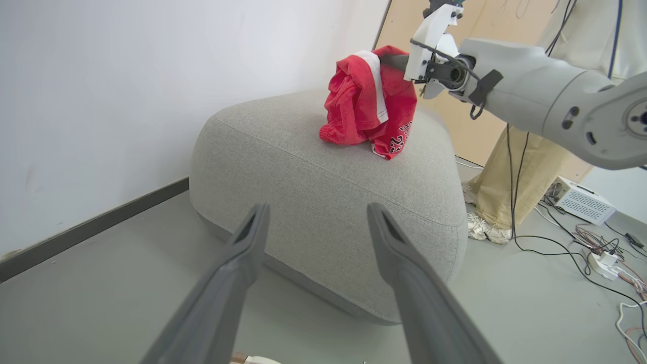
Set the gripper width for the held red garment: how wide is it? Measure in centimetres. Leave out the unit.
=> 15.4
